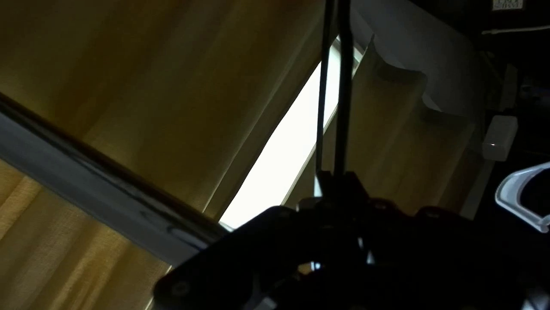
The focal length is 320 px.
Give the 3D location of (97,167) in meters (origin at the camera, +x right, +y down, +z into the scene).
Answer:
(-0.080, 0.005, 0.140)

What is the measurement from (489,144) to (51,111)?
5.719 ft

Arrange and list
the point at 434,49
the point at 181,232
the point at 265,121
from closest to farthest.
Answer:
the point at 181,232 < the point at 265,121 < the point at 434,49

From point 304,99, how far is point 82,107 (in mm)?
715

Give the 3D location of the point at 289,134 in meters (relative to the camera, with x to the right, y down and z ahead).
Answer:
(0.044, -0.081, 1.159)

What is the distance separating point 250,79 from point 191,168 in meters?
0.341

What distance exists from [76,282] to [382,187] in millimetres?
1133

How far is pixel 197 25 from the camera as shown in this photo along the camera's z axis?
37.37 inches

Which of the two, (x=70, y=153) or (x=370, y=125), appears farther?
(x=370, y=125)

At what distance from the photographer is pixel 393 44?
56.35 inches

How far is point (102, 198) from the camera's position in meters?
0.135

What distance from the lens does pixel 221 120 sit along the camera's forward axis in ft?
3.220

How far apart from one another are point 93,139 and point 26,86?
0.600 ft

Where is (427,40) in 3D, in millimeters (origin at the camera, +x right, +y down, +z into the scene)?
(718, -550, 1506)

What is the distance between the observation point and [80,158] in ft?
0.461

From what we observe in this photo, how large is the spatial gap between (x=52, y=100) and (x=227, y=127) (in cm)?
45.0

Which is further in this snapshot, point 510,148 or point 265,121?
point 510,148

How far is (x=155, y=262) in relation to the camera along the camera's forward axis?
929mm

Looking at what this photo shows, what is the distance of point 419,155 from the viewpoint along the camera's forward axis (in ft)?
4.727

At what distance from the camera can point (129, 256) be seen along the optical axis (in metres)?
0.900

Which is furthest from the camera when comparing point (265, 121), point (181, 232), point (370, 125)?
point (370, 125)

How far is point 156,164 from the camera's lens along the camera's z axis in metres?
0.898

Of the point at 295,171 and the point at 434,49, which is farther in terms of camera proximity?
the point at 434,49
